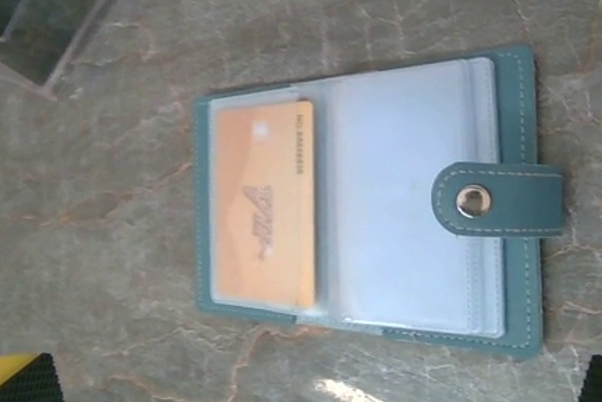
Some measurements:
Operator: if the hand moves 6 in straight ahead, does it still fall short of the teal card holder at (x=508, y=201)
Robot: no
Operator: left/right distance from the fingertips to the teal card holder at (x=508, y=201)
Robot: Probably 2.2 in right.
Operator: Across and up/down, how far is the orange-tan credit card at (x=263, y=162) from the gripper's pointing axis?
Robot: It's 0.9 in left and 1.1 in down in the gripper's frame.
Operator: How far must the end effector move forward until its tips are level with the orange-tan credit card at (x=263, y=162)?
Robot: About 5.8 in.
